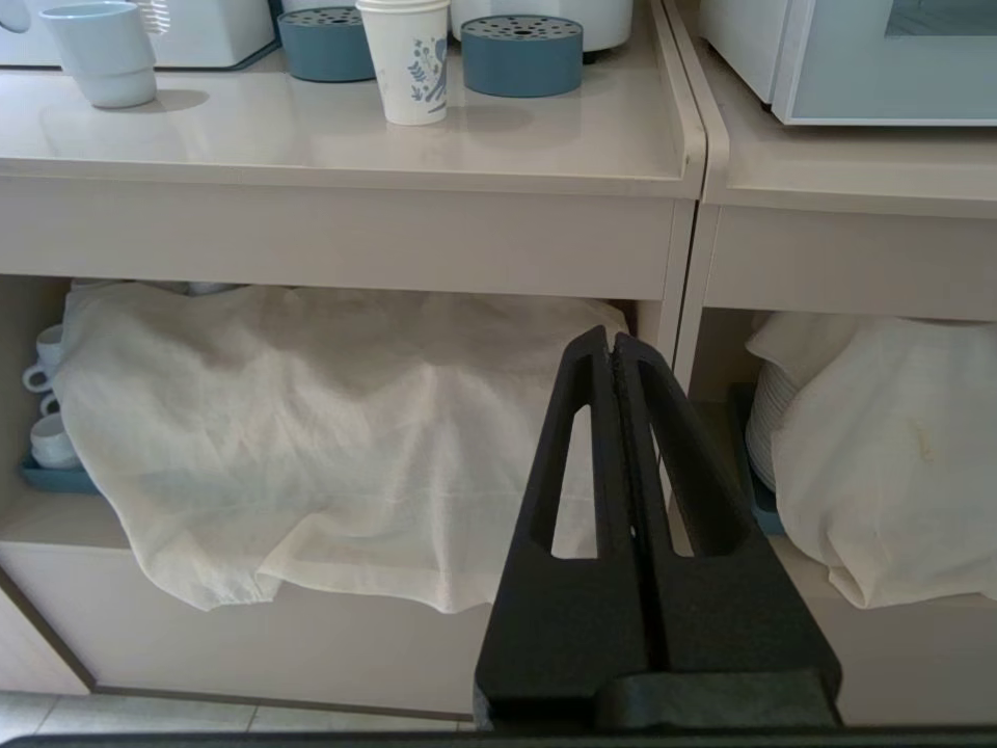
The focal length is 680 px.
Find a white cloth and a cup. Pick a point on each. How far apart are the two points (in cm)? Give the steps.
White cloth: at (304, 424), depth: about 78.5 cm
Cup: at (101, 37), depth: about 56.4 cm
Difference in the image plane: about 34.9 cm
Depth difference = 78.5 - 56.4 = 22.1 cm
Total distance = sqrt(difference in the image plane^2 + depth difference^2) = sqrt(34.9^2 + 22.1^2) = 41.3 cm
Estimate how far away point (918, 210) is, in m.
0.477
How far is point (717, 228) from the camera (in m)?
0.503
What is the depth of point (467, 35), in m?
0.633
